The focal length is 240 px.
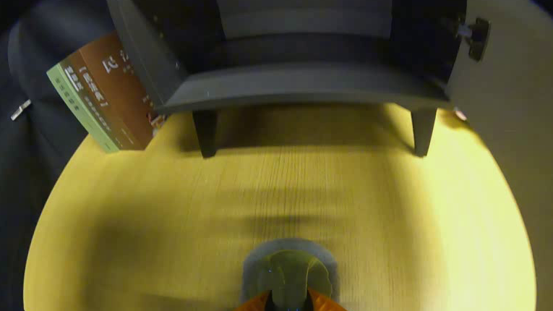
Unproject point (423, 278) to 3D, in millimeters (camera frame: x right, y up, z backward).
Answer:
(148, -134, -170)

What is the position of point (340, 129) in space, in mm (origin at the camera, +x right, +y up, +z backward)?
(97, 49, -356)

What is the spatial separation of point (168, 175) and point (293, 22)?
39.7cm

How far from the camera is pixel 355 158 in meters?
0.31

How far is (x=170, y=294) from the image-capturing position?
193 mm

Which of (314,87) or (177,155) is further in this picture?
(177,155)

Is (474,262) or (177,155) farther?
(177,155)

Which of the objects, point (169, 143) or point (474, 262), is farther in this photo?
point (169, 143)

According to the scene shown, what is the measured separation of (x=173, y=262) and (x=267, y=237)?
0.374 feet

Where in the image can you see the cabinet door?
(516, 114)

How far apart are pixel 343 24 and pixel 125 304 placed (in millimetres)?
624

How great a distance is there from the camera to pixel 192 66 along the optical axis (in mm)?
316

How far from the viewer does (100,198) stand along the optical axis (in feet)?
1.05

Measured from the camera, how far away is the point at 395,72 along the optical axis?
0.834 feet

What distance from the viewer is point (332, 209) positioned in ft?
0.82

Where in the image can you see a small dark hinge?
(477, 37)

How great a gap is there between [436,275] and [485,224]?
0.367 feet

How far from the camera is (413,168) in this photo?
28.0 cm

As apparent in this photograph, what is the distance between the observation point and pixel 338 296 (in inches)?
6.94
